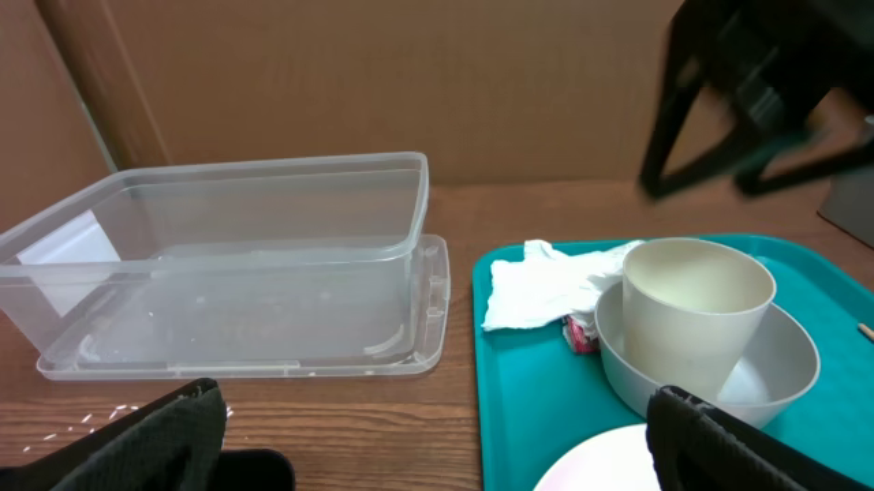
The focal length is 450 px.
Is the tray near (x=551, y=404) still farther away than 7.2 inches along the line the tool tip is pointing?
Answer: No
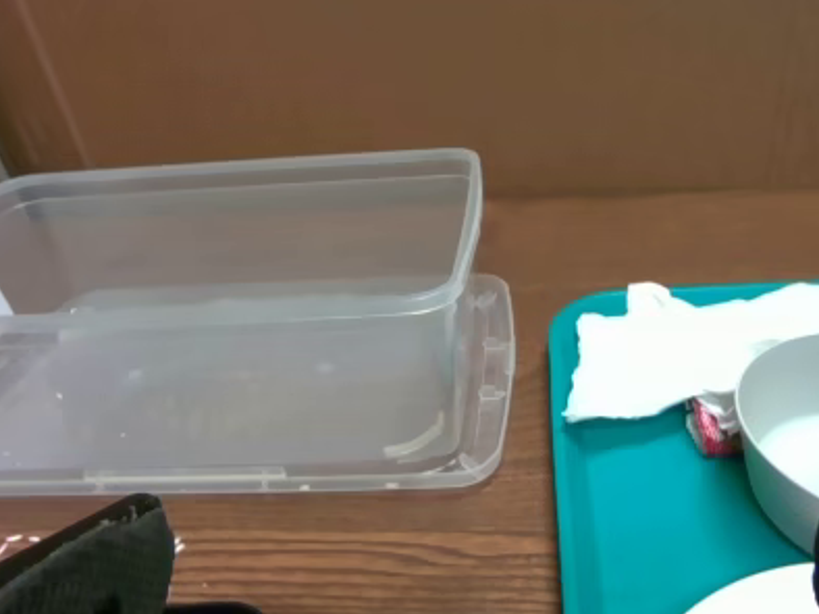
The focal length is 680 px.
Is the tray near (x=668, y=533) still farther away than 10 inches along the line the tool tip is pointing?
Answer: No
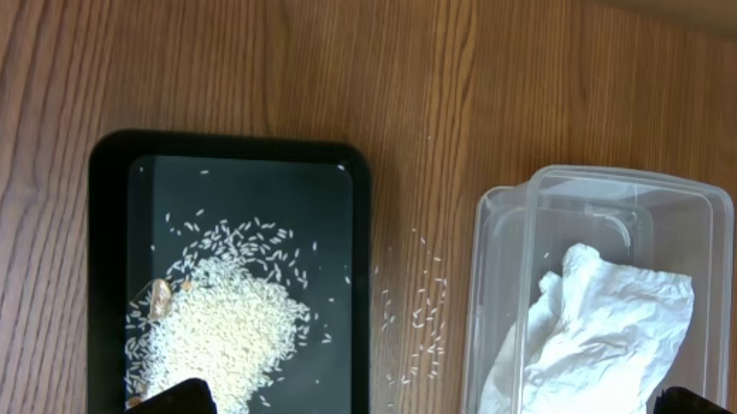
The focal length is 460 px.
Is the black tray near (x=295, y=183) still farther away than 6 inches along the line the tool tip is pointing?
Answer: Yes
